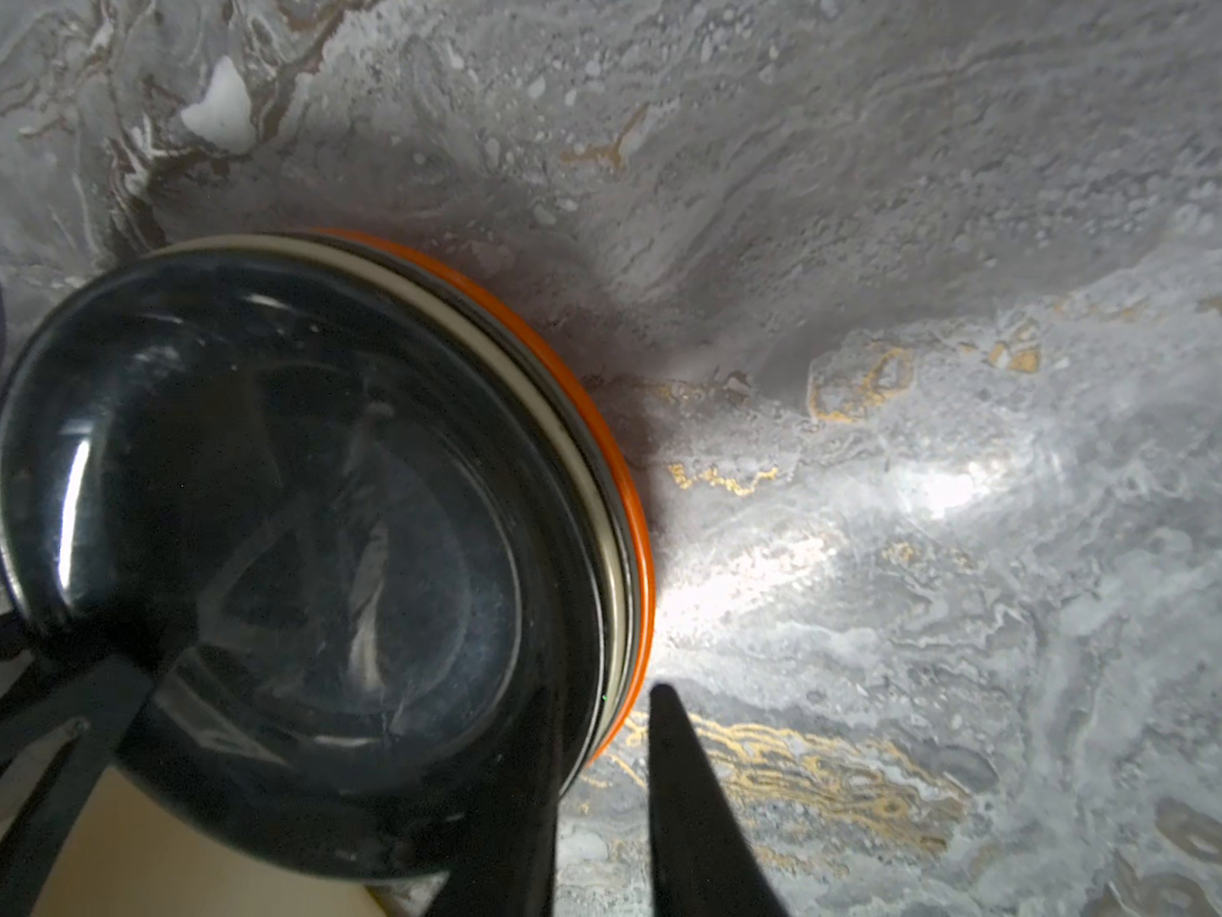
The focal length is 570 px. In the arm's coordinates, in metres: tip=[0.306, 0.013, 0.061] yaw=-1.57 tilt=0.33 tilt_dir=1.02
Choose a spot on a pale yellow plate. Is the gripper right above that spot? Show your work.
Pale yellow plate: pixel (614, 571)
Going straight down, the gripper lands at: (630, 625)
Gap right in the image ≈ -0.004 m
Gap up in the image ≈ 0.011 m
Image right, in the arm's axes = (cos(yaw), sin(yaw)) = (cos(-1.57), sin(-1.57)) = (0.001, -1.000)
Image up, in the arm's axes = (-sin(yaw), cos(yaw)) = (1.000, 0.001)
Move = gap right × image right + gap up × image up = -0.004 × (0.001, -1.000) + 0.011 × (1.000, 0.001) = (0.011, 0.004) m
Goal = tip + move = (0.306, 0.013) + (0.011, 0.004) = (0.317, 0.017) m
Length of the move = √(0.011² + 0.004²) = 0.012 m
Lined up (within 0.02 m)? 0.012 < 0.02, so yes
